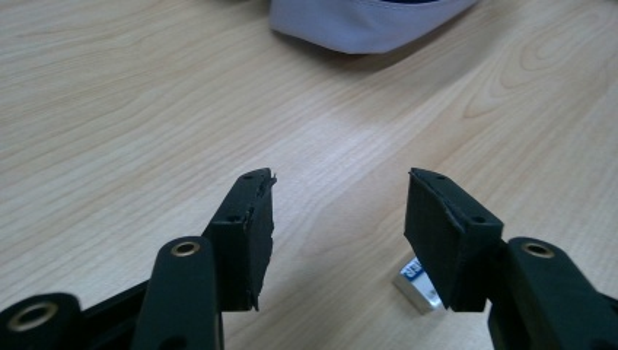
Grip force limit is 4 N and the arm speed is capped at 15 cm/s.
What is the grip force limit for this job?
4 N

How far do you reckon the spot at pixel column 249, row 187 is from the spot at pixel column 609, row 155?
0.207 meters.

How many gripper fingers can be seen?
There are two gripper fingers in view.

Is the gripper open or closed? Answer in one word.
Open

Is it the spot at pixel column 249, row 187 or the spot at pixel column 8, row 155 that's closer to the camera?
The spot at pixel column 249, row 187.

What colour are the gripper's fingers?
The gripper's fingers are black.

Can you tell if the eraser at pixel column 420, row 283 is more than 0.22 meters away from the camera? Write 1 for yes and 0 for no.
0

